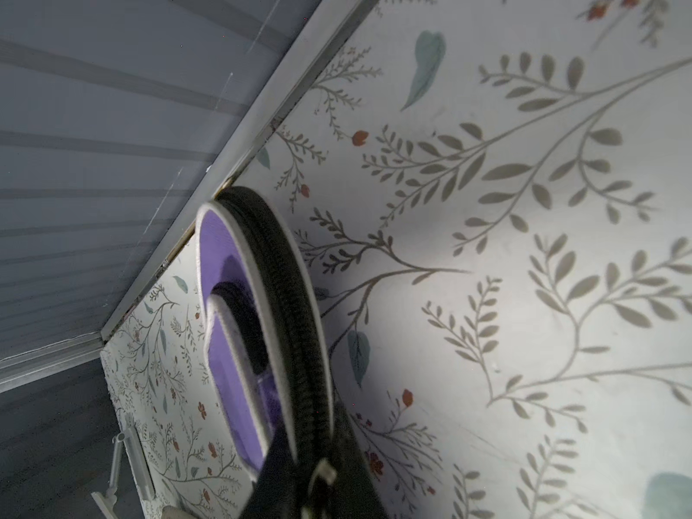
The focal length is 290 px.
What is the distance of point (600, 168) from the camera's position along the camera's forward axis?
9.9 centimetres

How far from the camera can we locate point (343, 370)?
17.3 centimetres

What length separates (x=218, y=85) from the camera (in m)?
0.184

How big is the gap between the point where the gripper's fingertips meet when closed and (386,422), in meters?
0.079

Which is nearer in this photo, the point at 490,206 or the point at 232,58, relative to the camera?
the point at 490,206

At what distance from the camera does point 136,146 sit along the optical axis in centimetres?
19.8

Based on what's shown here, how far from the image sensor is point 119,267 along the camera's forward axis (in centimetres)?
36.8

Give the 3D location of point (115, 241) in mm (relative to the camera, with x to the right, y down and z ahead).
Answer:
(-259, -19, 304)

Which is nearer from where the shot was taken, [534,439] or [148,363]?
[534,439]

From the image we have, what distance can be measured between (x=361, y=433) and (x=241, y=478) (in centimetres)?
17.5

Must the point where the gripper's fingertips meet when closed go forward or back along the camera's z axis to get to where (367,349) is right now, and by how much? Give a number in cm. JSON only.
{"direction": "forward", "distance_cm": 6.6}

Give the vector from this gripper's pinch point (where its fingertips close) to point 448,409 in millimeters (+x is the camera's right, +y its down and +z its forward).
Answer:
(54, 15, 44)

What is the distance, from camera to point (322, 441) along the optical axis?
0.069 metres

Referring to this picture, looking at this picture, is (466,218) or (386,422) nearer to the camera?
(466,218)

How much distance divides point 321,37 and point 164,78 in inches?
3.72

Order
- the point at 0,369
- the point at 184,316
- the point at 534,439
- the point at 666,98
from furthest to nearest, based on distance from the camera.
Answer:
the point at 0,369, the point at 184,316, the point at 534,439, the point at 666,98

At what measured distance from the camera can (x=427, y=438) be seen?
148mm

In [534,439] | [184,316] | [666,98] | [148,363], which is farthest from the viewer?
[148,363]

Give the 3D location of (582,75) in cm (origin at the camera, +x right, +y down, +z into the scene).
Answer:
(7.4, -5.4, 9.8)

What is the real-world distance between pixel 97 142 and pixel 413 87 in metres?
0.201

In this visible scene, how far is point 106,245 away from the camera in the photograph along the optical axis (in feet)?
0.995

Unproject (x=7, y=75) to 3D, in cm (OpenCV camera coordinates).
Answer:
(-16.0, -8.1, 12.2)

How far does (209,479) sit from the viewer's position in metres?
0.311

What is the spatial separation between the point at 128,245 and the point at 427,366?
35.5 centimetres

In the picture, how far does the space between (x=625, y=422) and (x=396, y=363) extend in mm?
81

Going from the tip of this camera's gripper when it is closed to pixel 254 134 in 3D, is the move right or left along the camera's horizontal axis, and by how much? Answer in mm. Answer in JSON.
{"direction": "left", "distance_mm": 55}
